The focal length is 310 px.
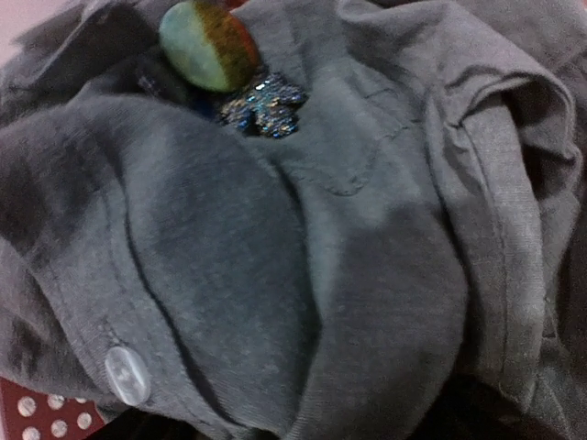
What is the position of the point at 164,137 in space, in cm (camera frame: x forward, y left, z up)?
(6.1, 2.8, 1.7)

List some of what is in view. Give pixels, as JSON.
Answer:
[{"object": "white button", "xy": [126, 375]}, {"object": "brooch", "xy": [260, 105]}]

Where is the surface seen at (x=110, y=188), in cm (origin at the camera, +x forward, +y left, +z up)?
(5.9, 3.9, 0.6)

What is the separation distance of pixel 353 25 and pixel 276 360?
103mm

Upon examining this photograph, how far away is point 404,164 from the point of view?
3.04 inches

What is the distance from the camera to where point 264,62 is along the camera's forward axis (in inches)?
4.47

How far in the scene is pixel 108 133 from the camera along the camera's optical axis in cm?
6.2

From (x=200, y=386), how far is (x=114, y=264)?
0.026 meters

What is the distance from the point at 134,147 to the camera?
61 millimetres

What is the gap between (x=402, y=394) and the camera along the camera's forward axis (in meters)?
0.057

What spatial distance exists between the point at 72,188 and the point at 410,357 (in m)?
0.082

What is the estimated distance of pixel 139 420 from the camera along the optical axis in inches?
2.32

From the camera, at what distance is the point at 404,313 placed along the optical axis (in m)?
0.063

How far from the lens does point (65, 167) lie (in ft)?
0.189

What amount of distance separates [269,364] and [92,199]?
5.1cm
